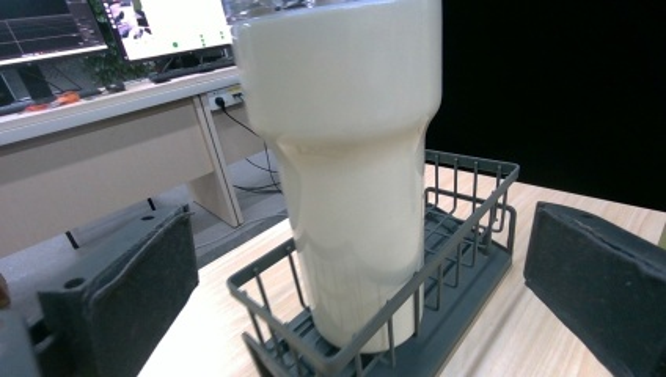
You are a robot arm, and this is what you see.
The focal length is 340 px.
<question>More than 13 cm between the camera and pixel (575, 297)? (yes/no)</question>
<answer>no</answer>
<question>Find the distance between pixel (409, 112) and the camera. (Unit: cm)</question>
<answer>about 14.2 cm</answer>
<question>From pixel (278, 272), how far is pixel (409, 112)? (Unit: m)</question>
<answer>about 0.280 m</answer>
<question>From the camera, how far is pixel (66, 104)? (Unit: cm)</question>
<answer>about 125.2 cm</answer>
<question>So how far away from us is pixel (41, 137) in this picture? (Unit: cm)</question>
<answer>about 111.8 cm</answer>
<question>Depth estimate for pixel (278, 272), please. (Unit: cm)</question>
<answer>about 37.5 cm</answer>
